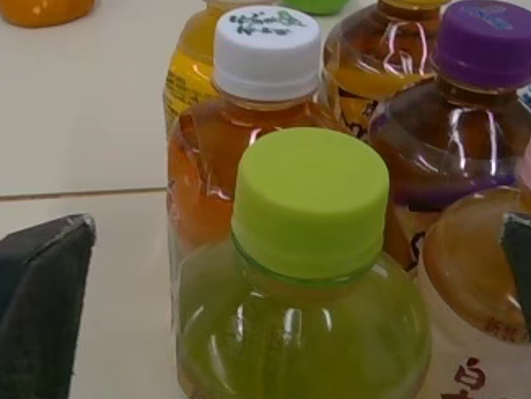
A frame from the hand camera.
Q: i wonder if the green cap at pixel <310, 184> is wider than 0.07 meters
A: no
Q: What width must the gripper clear to close on the white cap at pixel <266, 46>, in m?
A: 0.029 meters
Q: Which of these is closer to the viewer: the white cap at pixel <266, 46> or the green cap at pixel <310, 184>?
A: the green cap
Q: Find the depth of the purple-capped bottle at pixel <450, 135>. (Unit: m)
A: 0.195 meters
Q: Between the white cap at pixel <266, 46> and the purple-capped bottle at pixel <450, 135>, what's the distance, in m?
A: 0.066 meters
